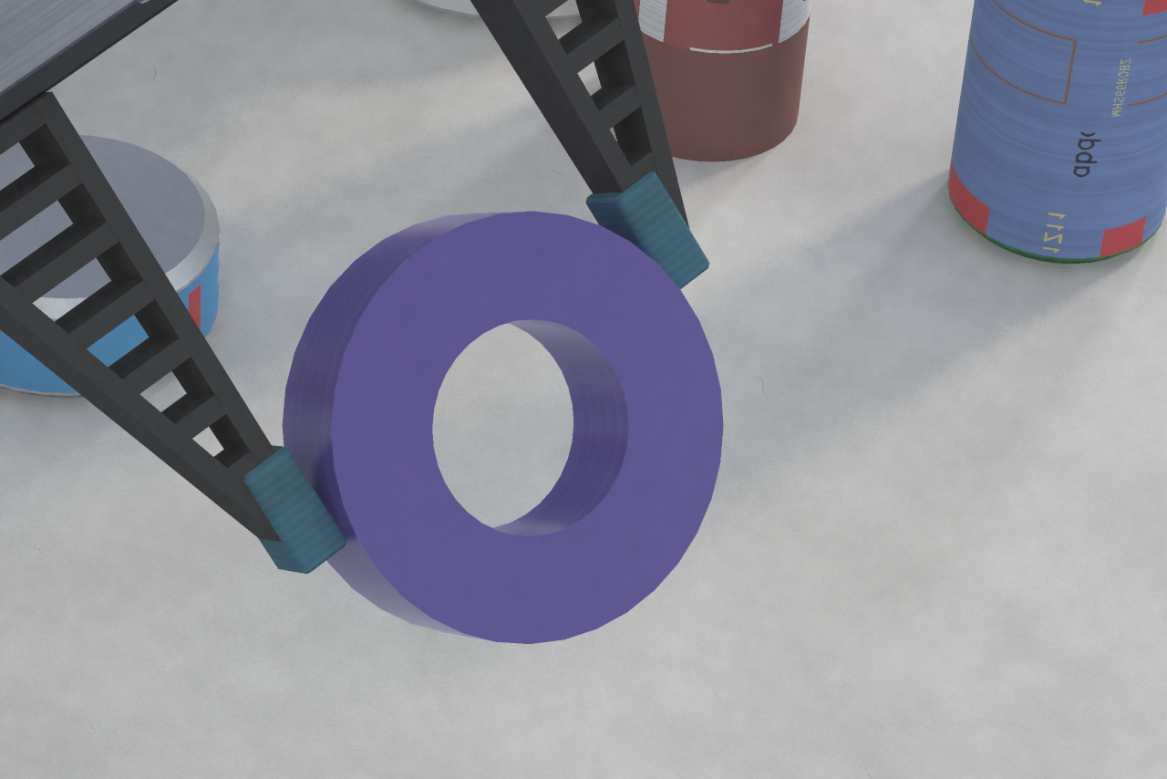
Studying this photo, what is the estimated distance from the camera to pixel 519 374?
1207mm

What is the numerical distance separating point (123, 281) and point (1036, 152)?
0.661 m

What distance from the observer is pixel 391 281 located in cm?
61.7

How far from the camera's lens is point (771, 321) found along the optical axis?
4.048 feet

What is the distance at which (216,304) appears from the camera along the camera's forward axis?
1.208m

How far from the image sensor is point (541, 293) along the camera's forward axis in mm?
627

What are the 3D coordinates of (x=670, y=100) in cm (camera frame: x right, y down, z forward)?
(2.6, -8.7, 128.2)

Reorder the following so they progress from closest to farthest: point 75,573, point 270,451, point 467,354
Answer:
point 270,451, point 75,573, point 467,354

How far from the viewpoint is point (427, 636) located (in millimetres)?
1119

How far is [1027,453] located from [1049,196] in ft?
0.299

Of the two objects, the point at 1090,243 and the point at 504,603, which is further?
the point at 1090,243

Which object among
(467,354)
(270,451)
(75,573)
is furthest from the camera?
(467,354)

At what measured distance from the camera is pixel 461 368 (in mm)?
1208

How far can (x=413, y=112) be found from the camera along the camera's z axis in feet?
4.277

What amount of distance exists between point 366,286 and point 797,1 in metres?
0.665

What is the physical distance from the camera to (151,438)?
0.609 meters

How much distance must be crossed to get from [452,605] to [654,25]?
2.178 feet

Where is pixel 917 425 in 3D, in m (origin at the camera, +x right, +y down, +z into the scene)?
(0.094, 0.010, 1.201)

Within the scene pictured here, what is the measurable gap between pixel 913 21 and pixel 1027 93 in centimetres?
13.8

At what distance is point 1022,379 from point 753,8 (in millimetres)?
139

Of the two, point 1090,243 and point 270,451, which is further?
point 1090,243

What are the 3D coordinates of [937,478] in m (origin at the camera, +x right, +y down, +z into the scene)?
(0.099, 0.025, 1.183)

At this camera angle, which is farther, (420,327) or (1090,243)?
(1090,243)
